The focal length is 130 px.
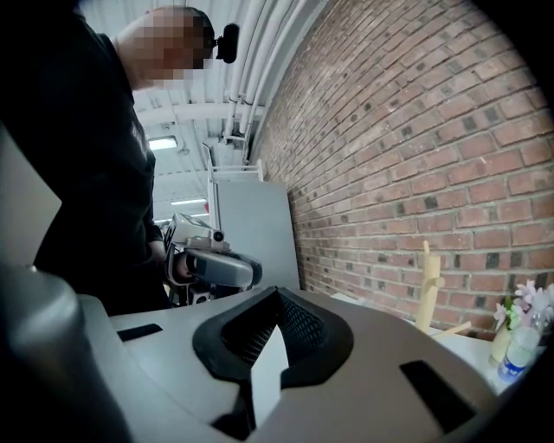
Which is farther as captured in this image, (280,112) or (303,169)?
(280,112)

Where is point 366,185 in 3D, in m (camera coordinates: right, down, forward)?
(0.354, -0.151, 0.452)

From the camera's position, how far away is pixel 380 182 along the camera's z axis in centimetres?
39.5

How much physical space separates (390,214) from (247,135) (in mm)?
1866

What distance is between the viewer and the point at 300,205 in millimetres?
929

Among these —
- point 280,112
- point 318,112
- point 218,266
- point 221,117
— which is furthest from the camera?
point 221,117

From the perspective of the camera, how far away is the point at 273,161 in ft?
4.211

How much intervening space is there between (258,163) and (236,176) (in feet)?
0.988

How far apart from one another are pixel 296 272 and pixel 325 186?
626 millimetres

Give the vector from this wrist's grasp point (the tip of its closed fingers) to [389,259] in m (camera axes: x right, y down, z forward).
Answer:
(0.419, 0.077, 0.279)

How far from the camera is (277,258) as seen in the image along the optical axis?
0.873 metres

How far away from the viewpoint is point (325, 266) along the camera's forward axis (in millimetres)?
736

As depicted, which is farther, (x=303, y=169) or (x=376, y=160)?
(x=303, y=169)

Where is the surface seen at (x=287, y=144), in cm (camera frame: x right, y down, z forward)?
(8.7, -64.4, 97.9)

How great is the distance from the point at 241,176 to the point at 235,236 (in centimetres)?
98.9

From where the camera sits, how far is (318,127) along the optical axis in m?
0.628

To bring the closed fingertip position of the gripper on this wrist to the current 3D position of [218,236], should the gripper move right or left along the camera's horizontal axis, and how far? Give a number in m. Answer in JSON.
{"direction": "left", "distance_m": 0.096}

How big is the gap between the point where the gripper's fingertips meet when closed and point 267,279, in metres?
0.789

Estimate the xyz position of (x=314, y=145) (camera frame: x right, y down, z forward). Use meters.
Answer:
(0.221, -0.460, 0.695)

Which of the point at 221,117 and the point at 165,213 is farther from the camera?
the point at 165,213

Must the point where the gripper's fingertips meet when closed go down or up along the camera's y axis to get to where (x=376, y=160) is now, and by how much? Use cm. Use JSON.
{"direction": "up", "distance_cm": 28.7}

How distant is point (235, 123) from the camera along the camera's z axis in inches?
57.68

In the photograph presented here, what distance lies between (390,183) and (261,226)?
0.715 meters

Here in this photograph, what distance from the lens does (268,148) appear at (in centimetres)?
137.3

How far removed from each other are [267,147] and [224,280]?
1589mm

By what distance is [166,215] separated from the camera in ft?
11.275

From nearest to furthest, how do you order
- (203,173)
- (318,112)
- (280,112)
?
1. (318,112)
2. (280,112)
3. (203,173)
